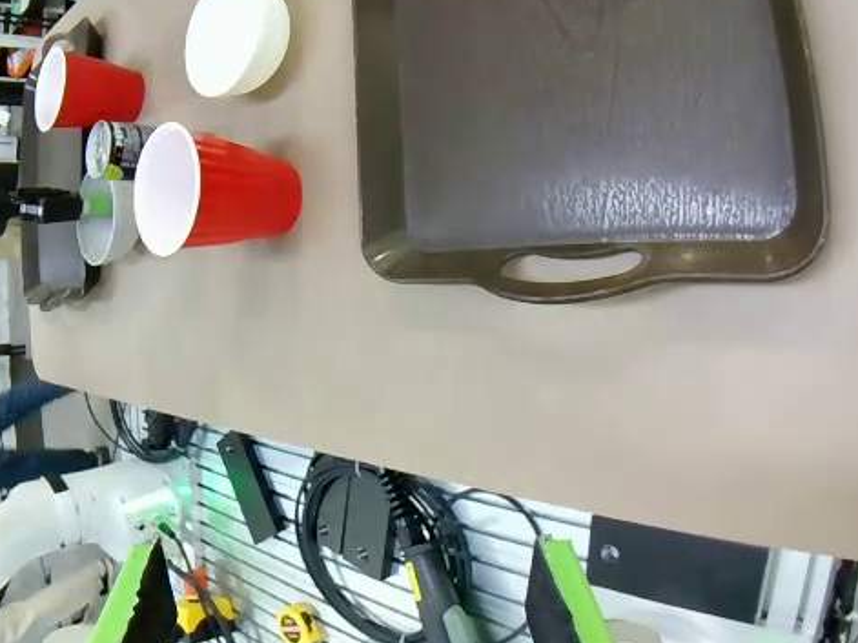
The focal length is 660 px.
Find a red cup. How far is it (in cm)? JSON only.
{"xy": [208, 190], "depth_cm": 43.8}
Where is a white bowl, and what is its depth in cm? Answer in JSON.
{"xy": [241, 22], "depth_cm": 48.4}
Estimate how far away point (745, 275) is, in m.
0.26
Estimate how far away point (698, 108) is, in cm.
28.1
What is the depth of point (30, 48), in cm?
234.7
